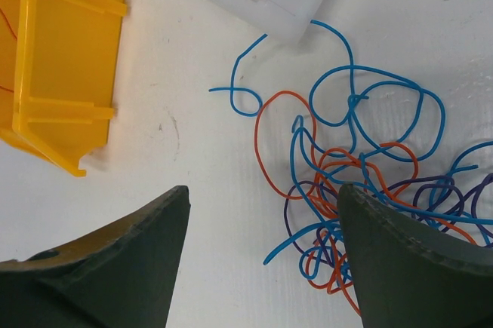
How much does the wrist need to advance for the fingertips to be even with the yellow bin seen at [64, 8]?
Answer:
Looks like 5.8 inches.
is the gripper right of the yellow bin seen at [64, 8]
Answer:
yes
